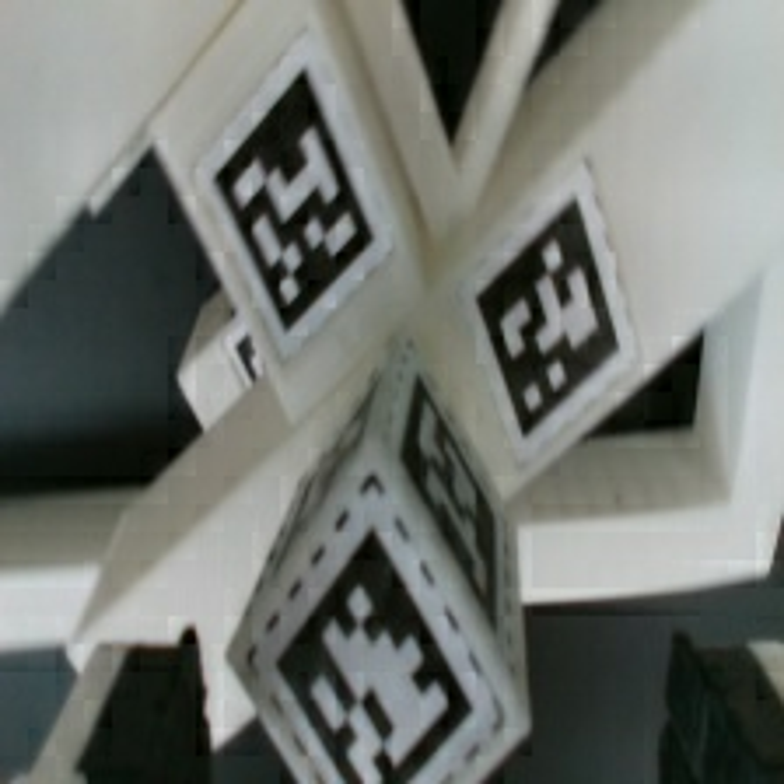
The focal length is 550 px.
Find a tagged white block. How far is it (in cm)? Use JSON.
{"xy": [379, 638], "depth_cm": 7.4}
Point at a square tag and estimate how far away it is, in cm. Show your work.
Position in the image: (547, 313)
Opposite edges: (477, 335), (622, 294)
Span in the image = √((622 - 477)² + (335 - 294)²) = 151 px
Real span ≈ 2.6 cm
Depth = focal length · real span / span in the image = 550 · 2.6 / 151 = 9.5 cm
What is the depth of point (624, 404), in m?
0.217
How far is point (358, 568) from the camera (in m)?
0.072
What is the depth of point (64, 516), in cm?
22.3
